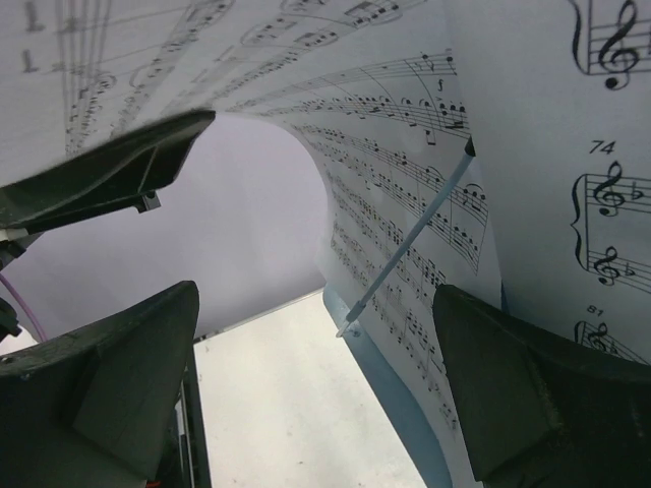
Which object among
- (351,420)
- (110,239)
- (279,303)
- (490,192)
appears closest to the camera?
(490,192)

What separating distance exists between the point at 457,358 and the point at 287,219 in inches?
29.23

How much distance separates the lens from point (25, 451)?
6.4 cm

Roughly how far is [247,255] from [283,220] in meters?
0.110

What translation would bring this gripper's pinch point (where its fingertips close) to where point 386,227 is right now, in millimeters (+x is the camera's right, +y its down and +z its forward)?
(35, -27, 54)

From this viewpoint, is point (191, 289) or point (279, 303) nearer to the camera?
point (191, 289)

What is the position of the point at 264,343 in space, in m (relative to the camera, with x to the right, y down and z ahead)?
(-0.121, 0.209, 0.833)

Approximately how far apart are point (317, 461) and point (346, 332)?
0.453 m

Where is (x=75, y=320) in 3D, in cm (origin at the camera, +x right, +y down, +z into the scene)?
(-49.9, 15.7, 79.9)

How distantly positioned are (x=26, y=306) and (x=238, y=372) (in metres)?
0.413

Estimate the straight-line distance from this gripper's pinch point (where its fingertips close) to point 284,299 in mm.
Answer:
829

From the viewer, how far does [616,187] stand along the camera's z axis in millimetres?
75

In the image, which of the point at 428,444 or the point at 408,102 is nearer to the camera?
the point at 408,102

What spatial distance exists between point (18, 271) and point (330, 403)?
60.1 cm

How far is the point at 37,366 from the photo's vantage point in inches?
2.71

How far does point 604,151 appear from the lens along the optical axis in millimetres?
75

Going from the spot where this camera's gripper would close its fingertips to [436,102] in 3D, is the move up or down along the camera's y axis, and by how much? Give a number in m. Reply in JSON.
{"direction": "up", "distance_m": 0.064}

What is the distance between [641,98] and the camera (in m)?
0.067

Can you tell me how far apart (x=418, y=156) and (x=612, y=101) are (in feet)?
0.269

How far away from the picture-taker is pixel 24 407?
61 mm

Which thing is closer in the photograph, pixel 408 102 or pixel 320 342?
pixel 408 102

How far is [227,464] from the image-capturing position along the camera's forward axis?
647mm

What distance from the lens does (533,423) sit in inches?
3.14

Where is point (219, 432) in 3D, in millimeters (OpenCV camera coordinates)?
(-182, 332, 696)

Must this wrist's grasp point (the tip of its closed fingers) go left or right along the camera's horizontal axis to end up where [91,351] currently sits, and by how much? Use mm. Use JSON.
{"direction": "left", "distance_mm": 45}

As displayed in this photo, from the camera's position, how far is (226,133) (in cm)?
71.1

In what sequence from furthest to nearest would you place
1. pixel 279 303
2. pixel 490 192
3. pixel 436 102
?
pixel 279 303, pixel 436 102, pixel 490 192
